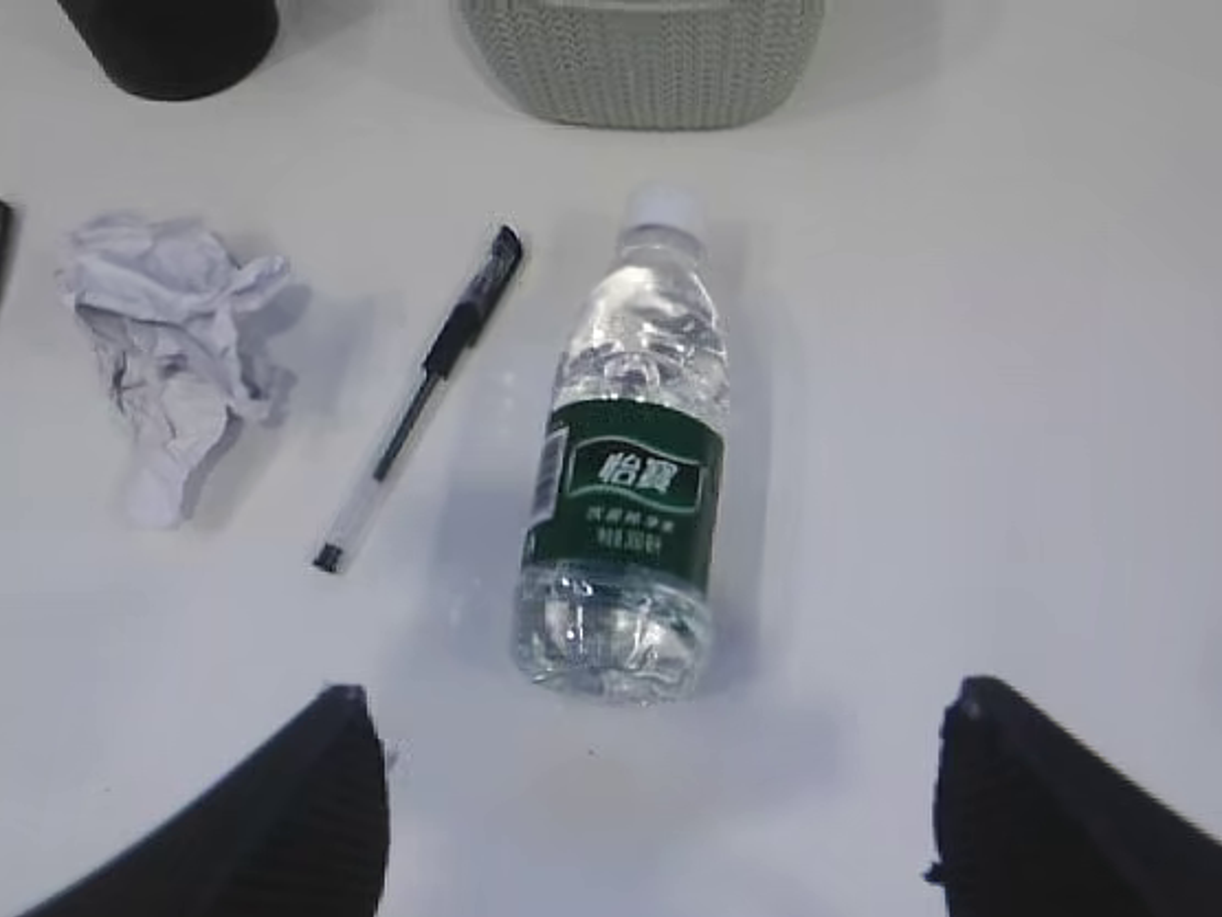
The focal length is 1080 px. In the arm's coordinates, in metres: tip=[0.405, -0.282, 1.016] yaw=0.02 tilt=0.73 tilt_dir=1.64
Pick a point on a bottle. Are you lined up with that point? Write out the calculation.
Bottle: at (627, 493)
Where the gripper would land if it went straight down: (677, 788)
Gap right in the picture: about -0.012 m
Gap up in the picture: about 0.083 m
Picture right, in the arm's axes = (cos(yaw), sin(yaw)) = (cos(0.02), sin(0.02)) = (1.000, 0.020)
Picture up, in the arm's axes = (-sin(yaw), cos(yaw)) = (-0.020, 1.000)
Move = gap right * picture right + gap up * picture up = -0.012 * (1.000, 0.020) + 0.083 * (-0.020, 1.000) = (-0.014, 0.083) m
New position = tip + move = (0.405, -0.282) + (-0.014, 0.083) = (0.391, -0.199) m
Length of the move = sqrt((-0.014)^2 + 0.083^2) = 0.084 m
Lined up (within 0.02 m)? 0.084 >= 0.02, so no
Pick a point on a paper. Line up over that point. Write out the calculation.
Paper: at (172, 352)
Where the gripper would land if it went straight down: (677, 788)
Gap right in the picture: about -0.166 m
Gap up in the picture: about 0.143 m
Picture right, in the arm's axes = (cos(yaw), sin(yaw)) = (cos(0.02), sin(0.02)) = (1.000, 0.020)
Picture up, in the arm's axes = (-sin(yaw), cos(yaw)) = (-0.020, 1.000)
Move = gap right * picture right + gap up * picture up = -0.166 * (1.000, 0.020) + 0.143 * (-0.020, 1.000) = (-0.169, 0.140) m
New position = tip + move = (0.405, -0.282) + (-0.169, 0.140) = (0.236, -0.142) m
Length of the move = sqrt((-0.169)^2 + 0.140^2) = 0.219 m
Already lined up (within 0.02 m)? 0.219 >= 0.02, so no
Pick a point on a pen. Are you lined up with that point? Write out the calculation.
Pen: at (418, 399)
Where the gripper would land if it went straight down: (677, 788)
Gap right in the picture: about -0.092 m
Gap up in the picture: about 0.140 m
Picture right, in the arm's axes = (cos(yaw), sin(yaw)) = (cos(0.02), sin(0.02)) = (1.000, 0.020)
Picture up, in the arm's axes = (-sin(yaw), cos(yaw)) = (-0.020, 1.000)
Move = gap right * picture right + gap up * picture up = -0.092 * (1.000, 0.020) + 0.140 * (-0.020, 1.000) = (-0.095, 0.138) m
New position = tip + move = (0.405, -0.282) + (-0.095, 0.138) = (0.310, -0.144) m
Length of the move = sqrt((-0.095)^2 + 0.138^2) = 0.168 m
Lined up (within 0.02 m)? 0.168 >= 0.02, so no
